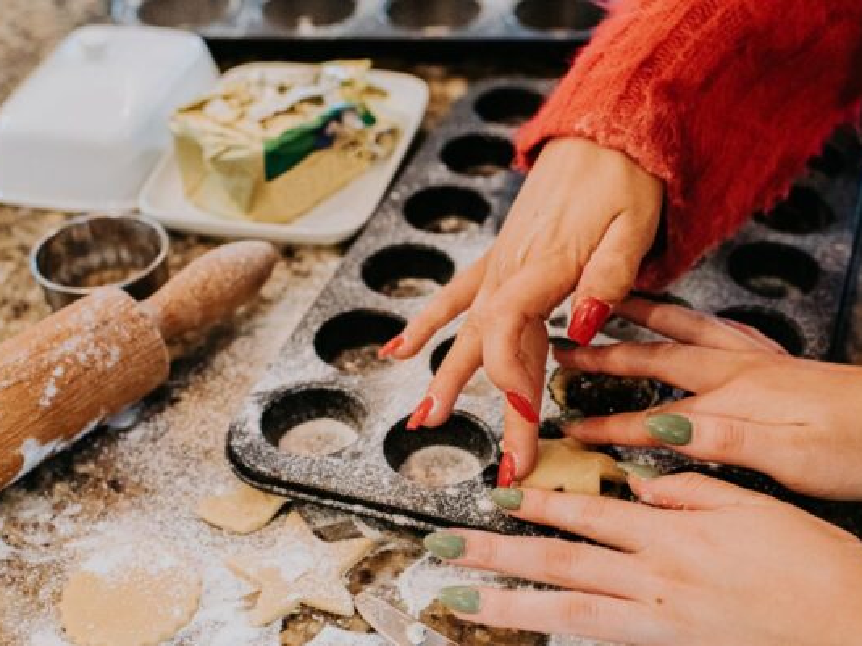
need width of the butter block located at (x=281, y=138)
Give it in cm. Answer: 8.3
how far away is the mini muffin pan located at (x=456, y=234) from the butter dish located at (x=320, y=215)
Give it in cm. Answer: 8.2
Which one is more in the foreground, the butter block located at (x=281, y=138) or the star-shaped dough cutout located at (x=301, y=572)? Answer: star-shaped dough cutout
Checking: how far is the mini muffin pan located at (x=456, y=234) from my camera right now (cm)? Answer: 75.6
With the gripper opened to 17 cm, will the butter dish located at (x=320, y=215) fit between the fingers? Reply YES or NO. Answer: YES
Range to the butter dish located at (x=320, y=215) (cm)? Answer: 78.3
